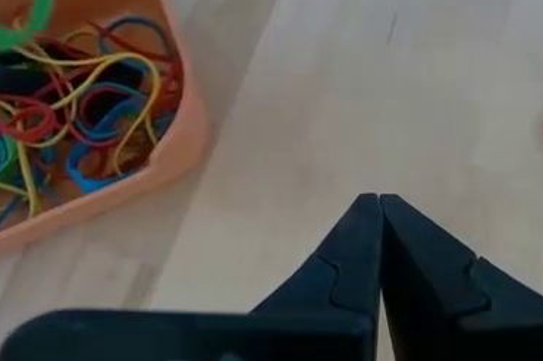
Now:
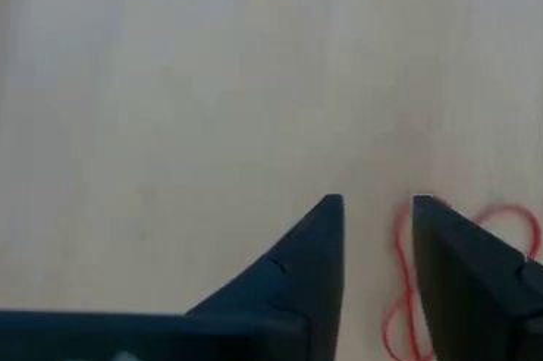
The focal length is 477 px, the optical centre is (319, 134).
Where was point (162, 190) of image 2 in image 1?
[403, 17]
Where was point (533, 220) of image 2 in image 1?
out of view
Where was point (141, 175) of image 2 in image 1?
[390, 6]
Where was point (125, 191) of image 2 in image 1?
[378, 14]
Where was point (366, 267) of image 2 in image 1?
[539, 87]
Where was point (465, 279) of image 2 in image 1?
on the gripper
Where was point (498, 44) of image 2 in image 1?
out of view
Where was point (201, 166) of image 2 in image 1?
[431, 8]
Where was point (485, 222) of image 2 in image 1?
out of view
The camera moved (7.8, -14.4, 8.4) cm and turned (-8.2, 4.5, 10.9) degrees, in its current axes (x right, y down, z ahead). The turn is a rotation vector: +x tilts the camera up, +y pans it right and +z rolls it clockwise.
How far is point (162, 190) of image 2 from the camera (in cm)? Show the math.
Same point in image 1: (403, 17)
Lens distortion: small
Corrected for the turn = (403, 17) rotated by (8.2, -4.5, -10.9) degrees = (337, -68)
Parallax in y = -68 - 190 = -258 px
Pixels from centre = -68 - 134 = -202 px
Depth = (focal length * move down - pixels from centre * move ahead) / parallax = (477 * (-14.4) - (-202) * 8.4) / (-258) = (-6868.8 - (-1696.8)) / (-258) = -5172 / (-258) = 20.0 cm
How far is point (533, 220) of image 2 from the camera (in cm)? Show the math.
Same point in image 1: out of view, so can't triangulate
Depth ~ 19.8 cm
